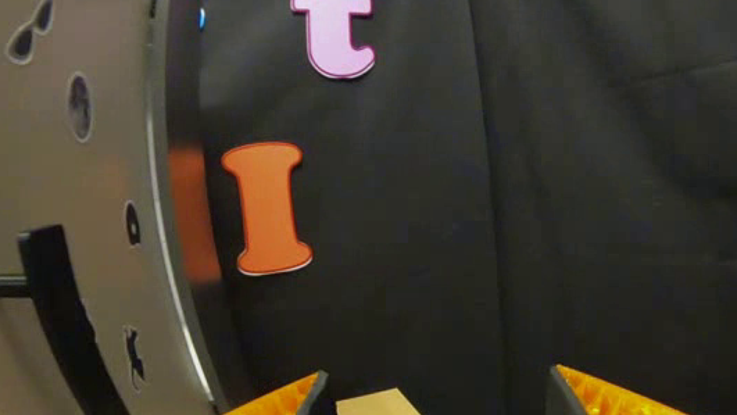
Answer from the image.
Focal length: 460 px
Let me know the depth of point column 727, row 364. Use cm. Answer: 25.2
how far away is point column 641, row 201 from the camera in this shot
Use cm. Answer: 33.5
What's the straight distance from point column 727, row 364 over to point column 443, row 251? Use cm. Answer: 33.8
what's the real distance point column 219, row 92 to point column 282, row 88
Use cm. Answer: 6.6
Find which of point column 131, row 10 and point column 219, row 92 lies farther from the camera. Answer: point column 219, row 92
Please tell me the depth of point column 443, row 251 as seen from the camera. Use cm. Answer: 50.6
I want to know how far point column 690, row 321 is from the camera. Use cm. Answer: 29.0
